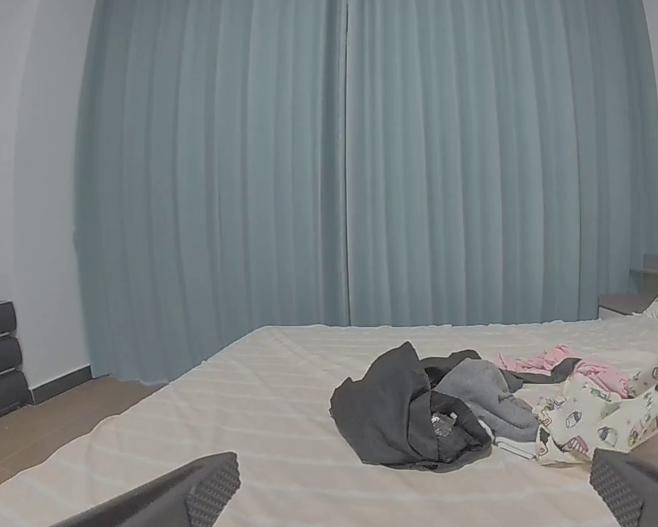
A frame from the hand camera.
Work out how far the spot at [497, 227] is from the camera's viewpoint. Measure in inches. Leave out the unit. 65.9
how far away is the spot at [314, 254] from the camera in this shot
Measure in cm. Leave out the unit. 185.8
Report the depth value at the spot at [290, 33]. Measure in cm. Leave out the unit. 181.6
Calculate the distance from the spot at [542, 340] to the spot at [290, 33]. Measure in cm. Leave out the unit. 187.1
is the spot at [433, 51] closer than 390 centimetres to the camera yes
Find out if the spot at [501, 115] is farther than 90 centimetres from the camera yes
